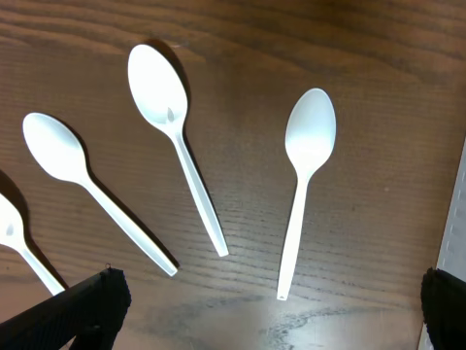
Input: If you counted objects on each side of the photo's vertical midline, which side's count, left or right, would include the white utensil seen at [158, 92]?
a. right
b. left
Output: b
Input: If this photo were printed on thin paper and viewed through the back against a light, would the white utensil seen at [158, 92] appear to the left or right of the white spoon seen at [52, 144]?
a. left
b. right
Output: a
Input: To slide the white spoon seen at [52, 144] to the nearest side edge of the photo, which way should it move, left or right?
a. left
b. right
Output: a
